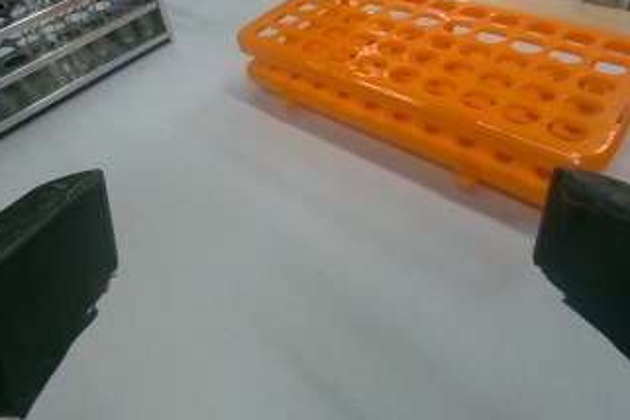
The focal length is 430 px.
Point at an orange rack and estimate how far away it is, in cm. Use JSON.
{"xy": [503, 91], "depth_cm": 23.0}
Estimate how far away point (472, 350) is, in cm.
18.7
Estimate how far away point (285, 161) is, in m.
0.283
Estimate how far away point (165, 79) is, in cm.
36.8
